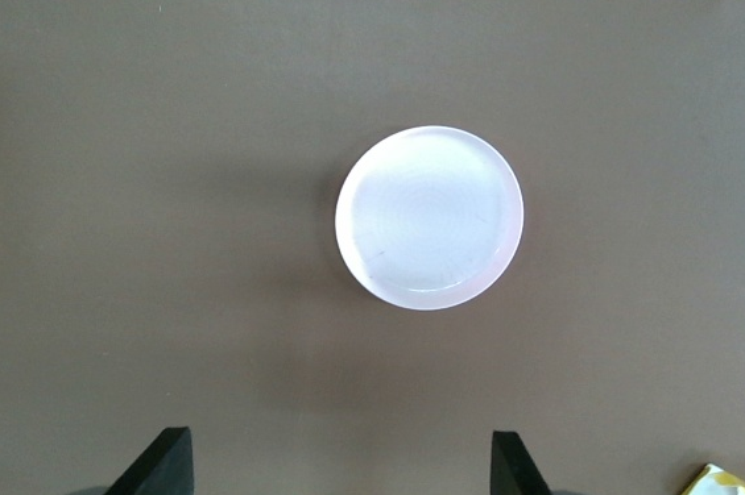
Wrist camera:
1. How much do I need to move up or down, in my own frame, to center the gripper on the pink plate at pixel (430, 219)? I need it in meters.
0.057 up
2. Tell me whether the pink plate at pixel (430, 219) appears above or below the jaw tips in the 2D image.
above
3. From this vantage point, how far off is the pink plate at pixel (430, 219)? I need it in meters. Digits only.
0.510
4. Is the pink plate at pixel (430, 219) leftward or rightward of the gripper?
right
